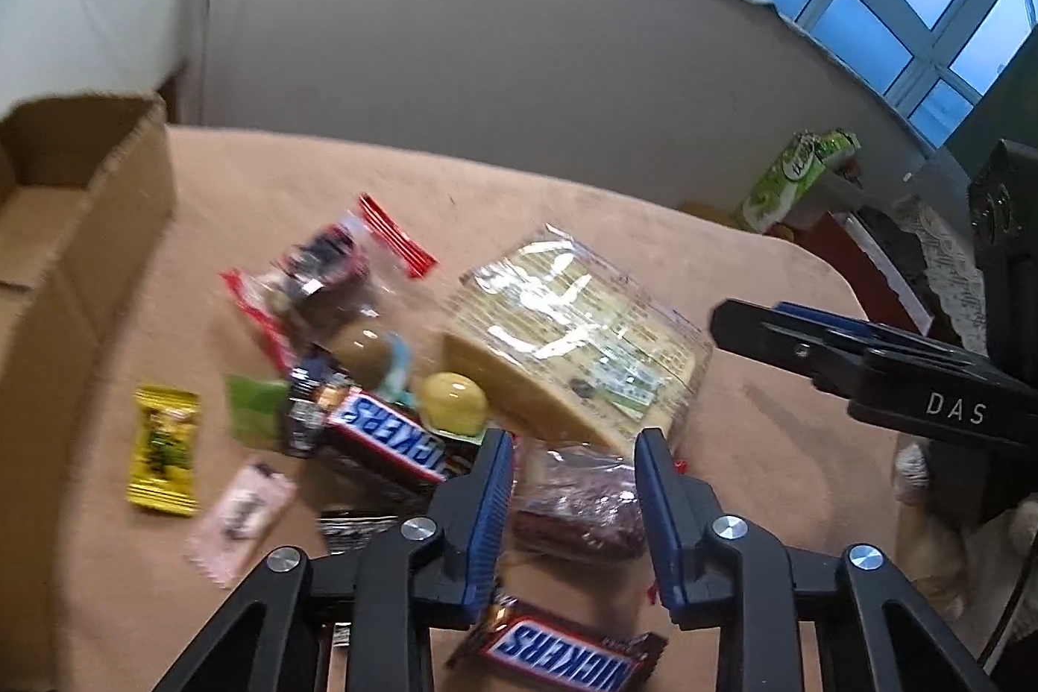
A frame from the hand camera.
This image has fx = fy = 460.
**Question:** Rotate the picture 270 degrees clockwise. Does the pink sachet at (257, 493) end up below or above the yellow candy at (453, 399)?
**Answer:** below

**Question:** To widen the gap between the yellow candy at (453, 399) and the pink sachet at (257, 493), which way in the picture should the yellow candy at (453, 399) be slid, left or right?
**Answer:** right

